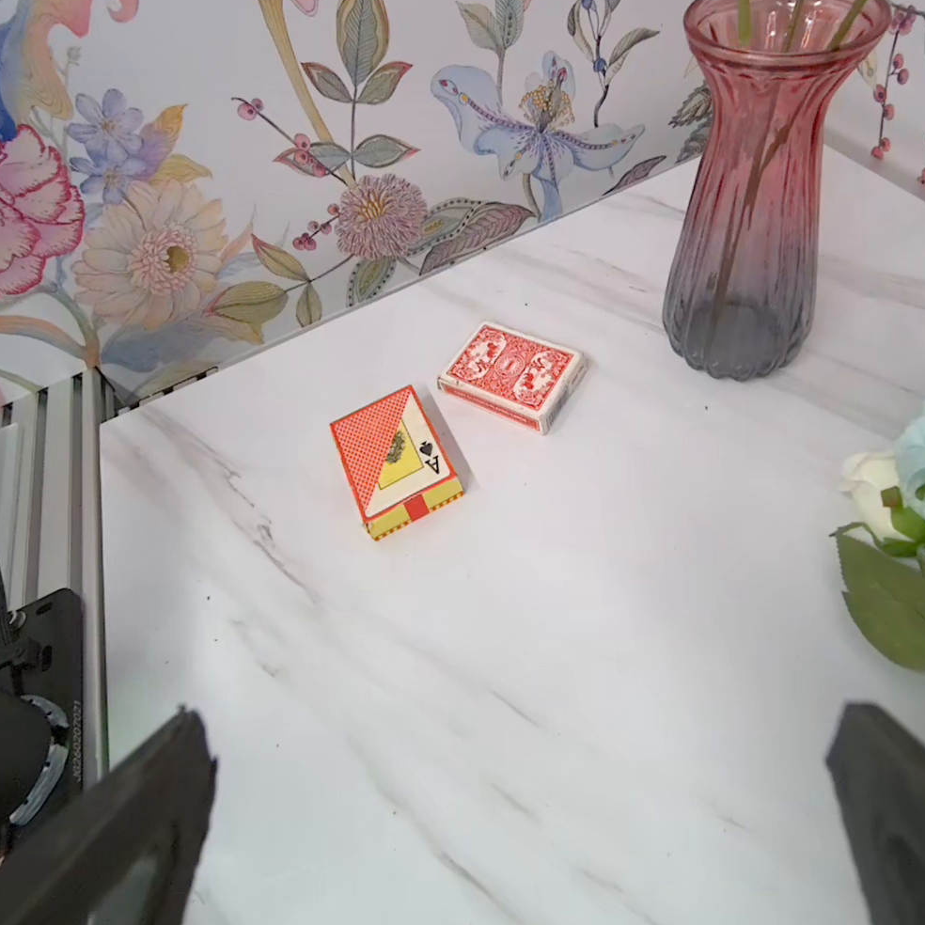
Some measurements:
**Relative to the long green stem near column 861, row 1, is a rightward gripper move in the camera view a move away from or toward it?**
Toward.

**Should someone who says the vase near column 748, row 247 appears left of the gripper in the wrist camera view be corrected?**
Yes.

